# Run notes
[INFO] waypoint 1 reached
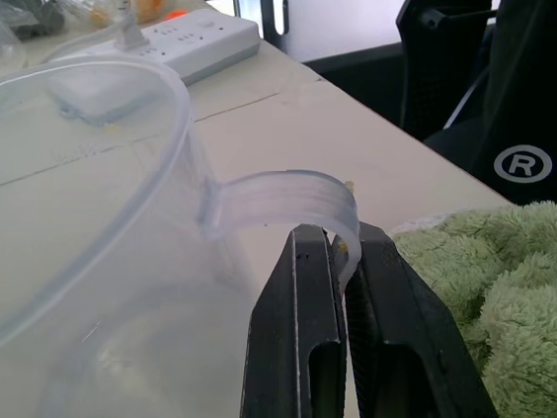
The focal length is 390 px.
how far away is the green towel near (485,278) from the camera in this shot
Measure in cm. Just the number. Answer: 13.9
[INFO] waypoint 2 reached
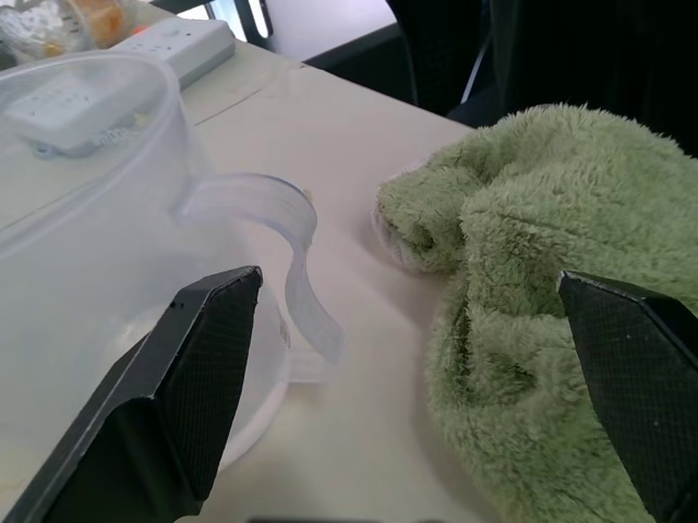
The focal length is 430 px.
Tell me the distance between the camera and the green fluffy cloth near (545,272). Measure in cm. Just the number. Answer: 12.0
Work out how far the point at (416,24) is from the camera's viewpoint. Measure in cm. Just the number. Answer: 79.3
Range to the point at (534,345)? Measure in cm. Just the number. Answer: 11.2
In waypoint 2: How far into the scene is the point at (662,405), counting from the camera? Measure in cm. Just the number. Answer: 6.5
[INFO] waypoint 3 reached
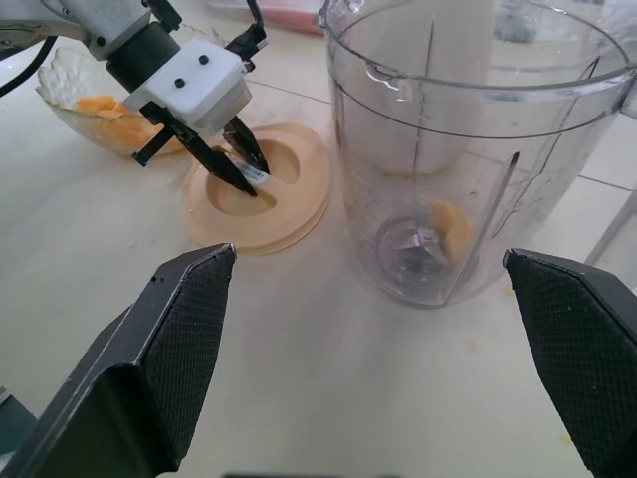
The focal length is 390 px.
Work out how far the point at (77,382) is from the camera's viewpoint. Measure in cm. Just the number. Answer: 5.4
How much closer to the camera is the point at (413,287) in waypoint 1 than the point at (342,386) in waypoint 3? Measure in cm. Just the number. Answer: 16.5
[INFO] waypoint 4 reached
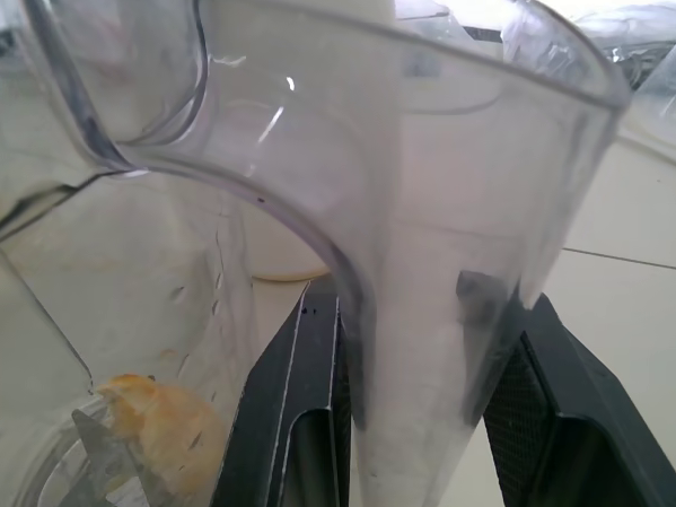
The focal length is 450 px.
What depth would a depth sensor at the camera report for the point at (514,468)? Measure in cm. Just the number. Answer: 6.8
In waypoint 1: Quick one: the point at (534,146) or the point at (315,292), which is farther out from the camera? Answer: point at (534,146)
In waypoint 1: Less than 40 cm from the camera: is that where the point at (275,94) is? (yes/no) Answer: Yes
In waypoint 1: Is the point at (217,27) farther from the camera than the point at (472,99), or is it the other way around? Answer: point at (472,99)
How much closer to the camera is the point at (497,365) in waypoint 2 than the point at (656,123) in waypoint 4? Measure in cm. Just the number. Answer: 24.5
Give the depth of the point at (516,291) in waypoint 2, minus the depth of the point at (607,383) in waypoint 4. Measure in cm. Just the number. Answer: 5.9
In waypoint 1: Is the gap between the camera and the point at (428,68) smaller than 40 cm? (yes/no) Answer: No
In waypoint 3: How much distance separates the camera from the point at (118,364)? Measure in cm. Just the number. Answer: 5.5
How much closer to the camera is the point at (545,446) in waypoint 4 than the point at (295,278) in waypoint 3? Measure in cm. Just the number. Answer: 22.3
